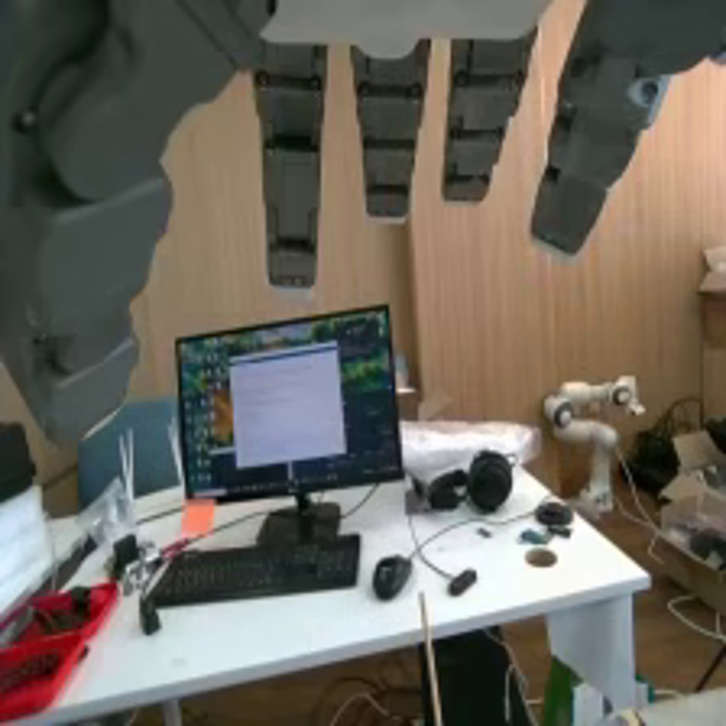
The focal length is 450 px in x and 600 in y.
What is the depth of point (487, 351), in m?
2.694
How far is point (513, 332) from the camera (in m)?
2.711
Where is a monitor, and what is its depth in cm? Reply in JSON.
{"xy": [293, 406], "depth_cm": 107.8}
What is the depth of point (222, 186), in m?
2.736
